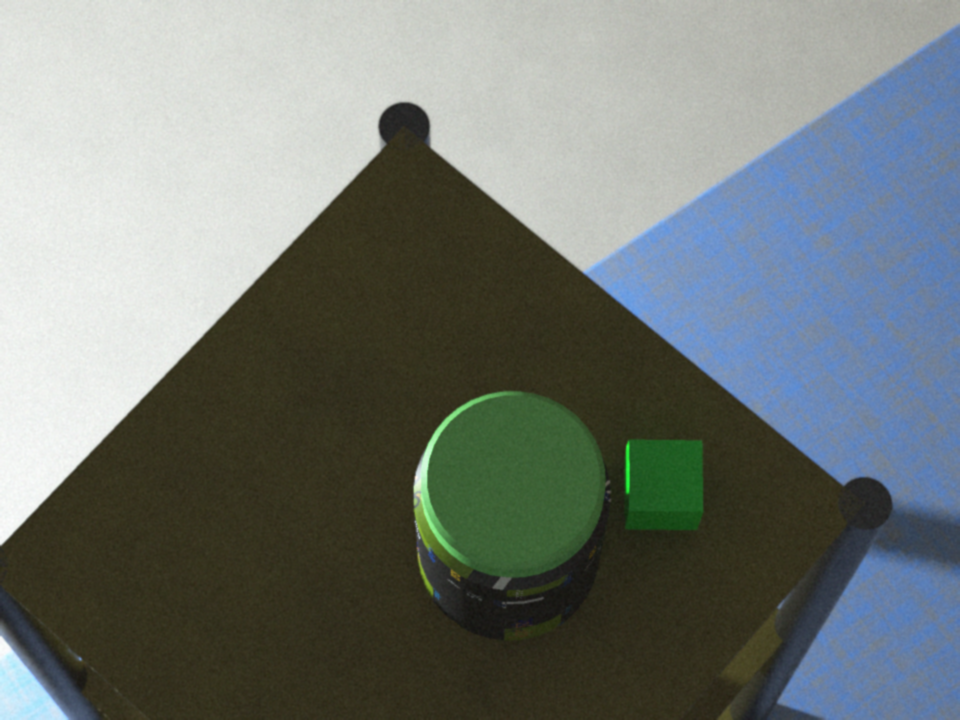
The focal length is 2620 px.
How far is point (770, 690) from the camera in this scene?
1.260 m

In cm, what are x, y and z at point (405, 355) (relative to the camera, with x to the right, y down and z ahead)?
(-2.8, -0.2, 98.3)

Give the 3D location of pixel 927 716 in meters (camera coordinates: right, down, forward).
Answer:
(0.235, 0.187, 1.373)

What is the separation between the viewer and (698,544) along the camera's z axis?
0.961 m

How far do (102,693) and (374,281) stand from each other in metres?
0.271

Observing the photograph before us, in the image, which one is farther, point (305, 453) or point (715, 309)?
point (715, 309)

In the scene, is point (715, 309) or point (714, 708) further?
point (715, 309)

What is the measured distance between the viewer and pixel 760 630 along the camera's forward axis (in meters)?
1.164

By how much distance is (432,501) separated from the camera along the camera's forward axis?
2.806ft

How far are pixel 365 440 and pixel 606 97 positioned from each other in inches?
48.47

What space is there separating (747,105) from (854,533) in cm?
123.2

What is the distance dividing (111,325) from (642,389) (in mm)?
1183

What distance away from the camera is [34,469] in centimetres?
206.9

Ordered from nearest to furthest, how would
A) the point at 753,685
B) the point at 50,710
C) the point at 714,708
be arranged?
the point at 714,708, the point at 753,685, the point at 50,710

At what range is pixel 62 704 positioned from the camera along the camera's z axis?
116.4 centimetres

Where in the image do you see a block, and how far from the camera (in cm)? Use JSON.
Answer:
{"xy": [663, 484], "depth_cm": 94.0}

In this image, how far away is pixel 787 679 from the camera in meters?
1.240

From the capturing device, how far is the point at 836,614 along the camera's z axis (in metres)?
1.389
